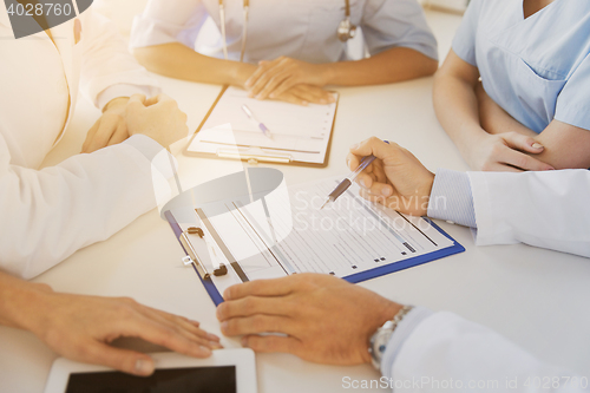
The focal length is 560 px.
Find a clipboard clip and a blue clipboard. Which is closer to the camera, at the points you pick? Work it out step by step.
Clipboard clip: at (254, 157), depth ≈ 80.7 cm
Blue clipboard: at (351, 277), depth ≈ 61.8 cm
Comparison: 61.8 < 80.7
Closer to the camera: blue clipboard
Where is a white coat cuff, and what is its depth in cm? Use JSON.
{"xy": [483, 209], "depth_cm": 68.3}
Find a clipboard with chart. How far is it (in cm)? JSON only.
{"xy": [302, 236], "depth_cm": 67.3}
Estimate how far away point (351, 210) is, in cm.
72.0
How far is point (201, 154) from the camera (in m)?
0.82
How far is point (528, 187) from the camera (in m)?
0.69
